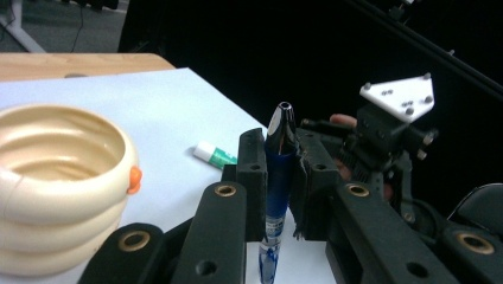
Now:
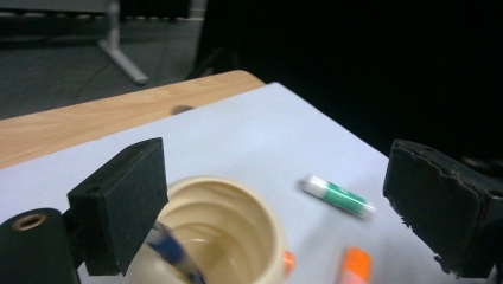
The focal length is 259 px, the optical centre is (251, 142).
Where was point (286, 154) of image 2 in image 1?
[183, 126]
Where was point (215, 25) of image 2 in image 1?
[140, 17]
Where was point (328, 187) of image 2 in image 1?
[213, 151]
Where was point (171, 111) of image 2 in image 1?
[62, 77]
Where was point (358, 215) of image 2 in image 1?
hidden
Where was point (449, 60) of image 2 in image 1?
[345, 71]
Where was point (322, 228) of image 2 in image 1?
[204, 186]
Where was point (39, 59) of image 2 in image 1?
out of view
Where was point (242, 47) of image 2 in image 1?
[169, 43]
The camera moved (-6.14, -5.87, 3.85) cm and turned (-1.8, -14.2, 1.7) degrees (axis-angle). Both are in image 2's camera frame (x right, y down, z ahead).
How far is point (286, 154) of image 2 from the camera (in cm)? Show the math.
Match in image 1: (183, 126)
Lens distortion: small
With the camera's turn undone = (183, 126) rotated by (1.8, 14.2, -1.7) degrees = (248, 119)
Disparity in x = 248 - 286 = -38 px
Pixels from centre = 248 - 251 = -3 px
Depth = (focal length * move right - pixels from centre * move ahead) / disparity = (259 * (-6.14) - (-3) * 3.85) / (-38) = (-1590.26 - (-11.55)) / (-38) = -1578.71 / (-38) = 41.5 cm
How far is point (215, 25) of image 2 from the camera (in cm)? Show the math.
Match in image 1: (140, 17)
Lens distortion: small
With the camera's turn undone = (140, 17) rotated by (1.8, 14.2, -1.7) degrees = (205, 18)
Disparity in x = 205 - 215 = -10 px
Pixels from centre = 205 - 251 = -46 px
Depth = (focal length * move right - pixels from centre * move ahead) / disparity = (259 * (-6.14) - (-46) * 3.85) / (-10) = (-1590.26 - (-177.1)) / (-10) = -1413.16 / (-10) = 141.3 cm
